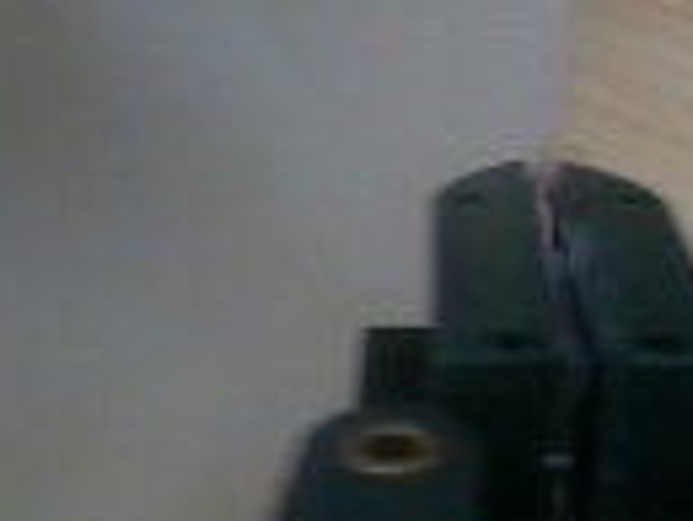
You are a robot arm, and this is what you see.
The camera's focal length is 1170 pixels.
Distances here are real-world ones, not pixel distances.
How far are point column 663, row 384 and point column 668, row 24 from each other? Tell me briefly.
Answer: Approximately 16.4 cm.
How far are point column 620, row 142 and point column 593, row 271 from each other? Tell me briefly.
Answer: Approximately 12.3 cm.
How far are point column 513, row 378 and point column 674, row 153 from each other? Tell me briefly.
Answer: Approximately 13.5 cm.
